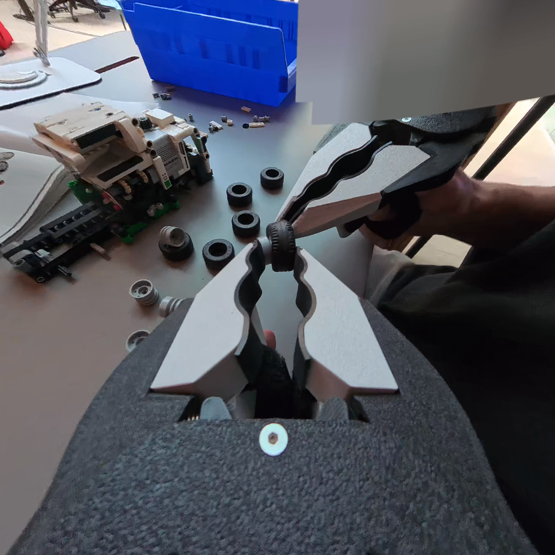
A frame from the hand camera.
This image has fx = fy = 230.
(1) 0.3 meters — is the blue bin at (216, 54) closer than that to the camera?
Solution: No.
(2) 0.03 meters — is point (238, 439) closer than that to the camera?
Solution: No.
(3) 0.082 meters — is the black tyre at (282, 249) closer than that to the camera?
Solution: No.
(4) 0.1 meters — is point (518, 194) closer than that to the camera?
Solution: No.
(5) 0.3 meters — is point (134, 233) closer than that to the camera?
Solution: Yes.
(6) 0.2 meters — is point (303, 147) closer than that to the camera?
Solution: No.
